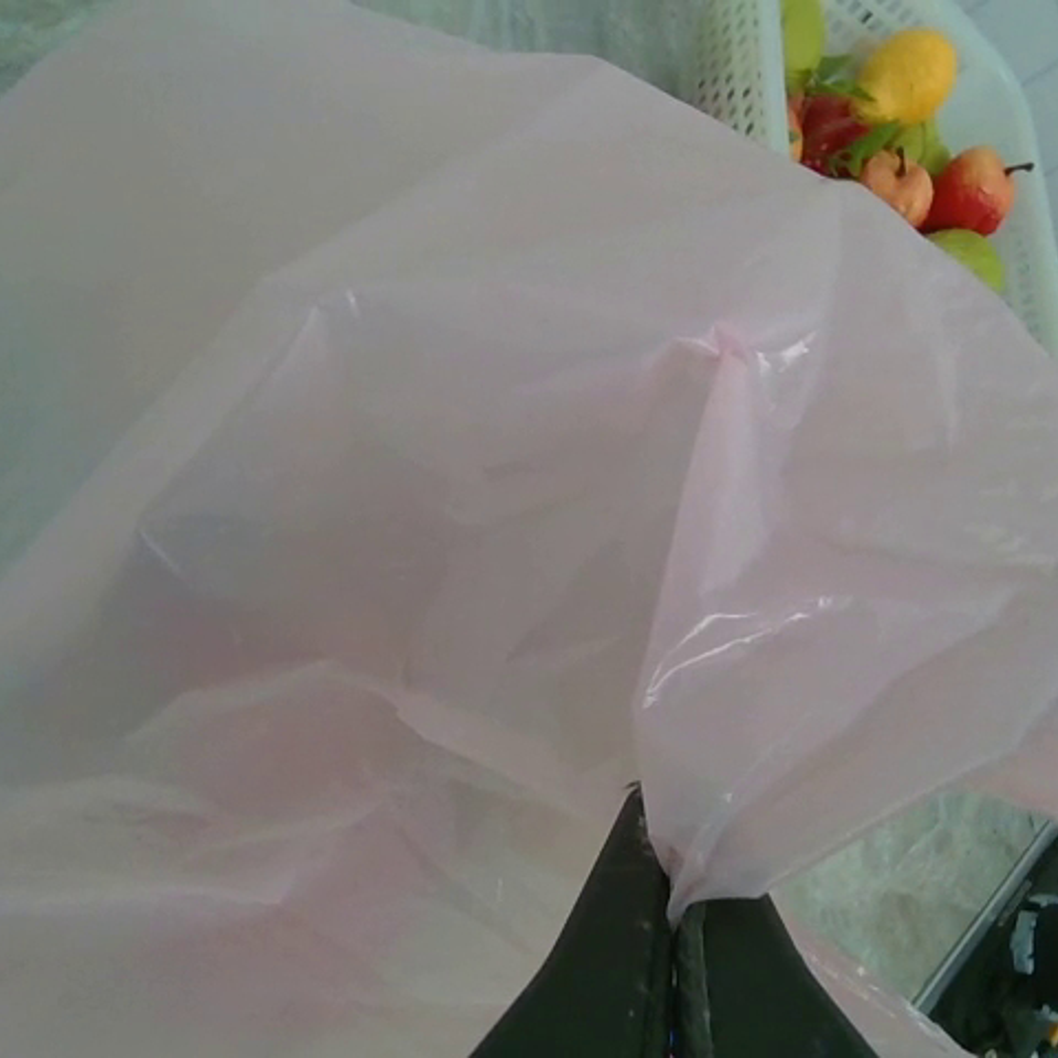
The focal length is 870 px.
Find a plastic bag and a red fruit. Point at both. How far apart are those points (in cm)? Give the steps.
Plastic bag: pixel (472, 446), depth ≈ 22.5 cm
Red fruit: pixel (977, 192), depth ≈ 51.9 cm
Offset in the image plane ≈ 30.2 cm
Depth offset = 51.9 - 22.5 = 29.4 cm
Straight-line distance = sqrt(offset in the image plane^2 + depth offset^2) = sqrt(30.2^2 + 29.4^2) = 42.1 cm
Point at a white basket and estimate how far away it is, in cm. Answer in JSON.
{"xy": [741, 38], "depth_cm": 40.5}
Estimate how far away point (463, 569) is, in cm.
24.3
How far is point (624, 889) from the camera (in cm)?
7.0
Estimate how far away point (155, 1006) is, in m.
0.231
